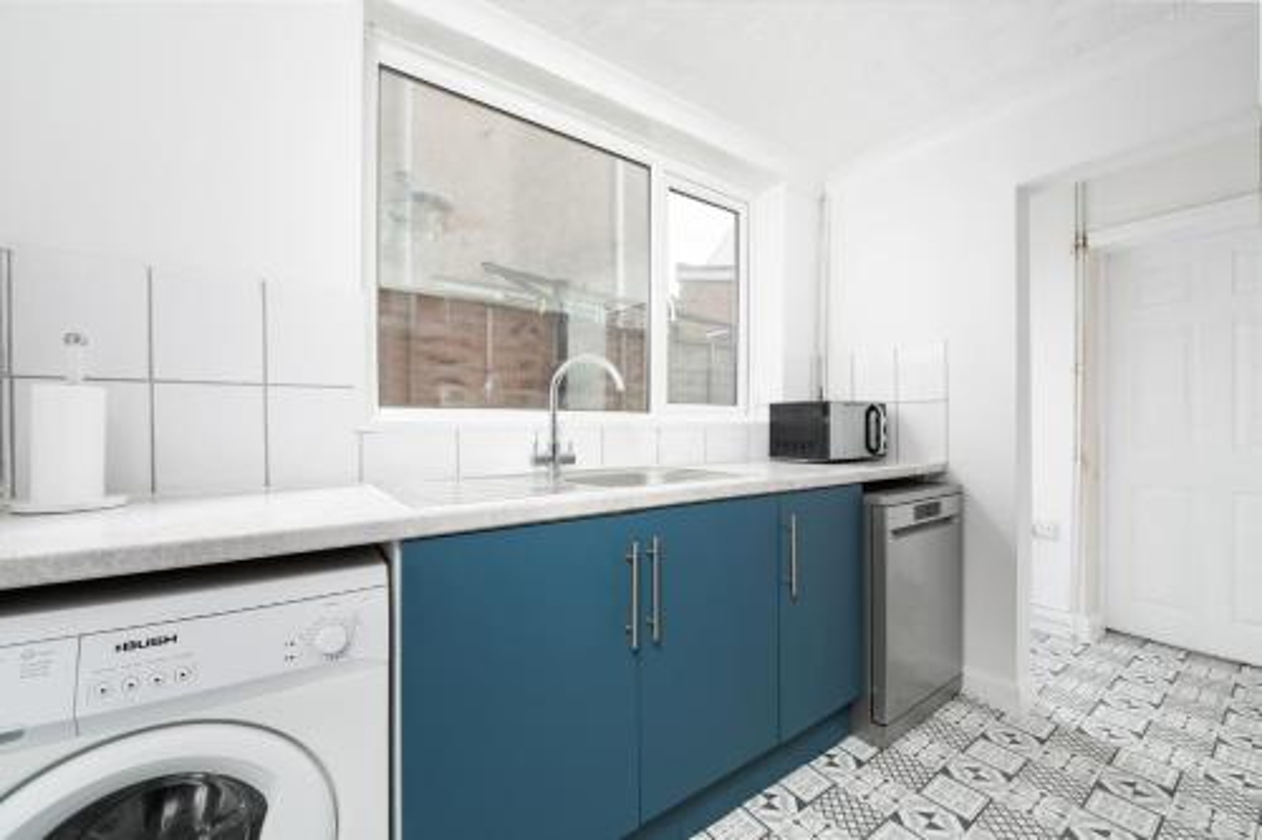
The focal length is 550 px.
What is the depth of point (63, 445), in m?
0.969
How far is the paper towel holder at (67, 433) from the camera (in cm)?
99.7
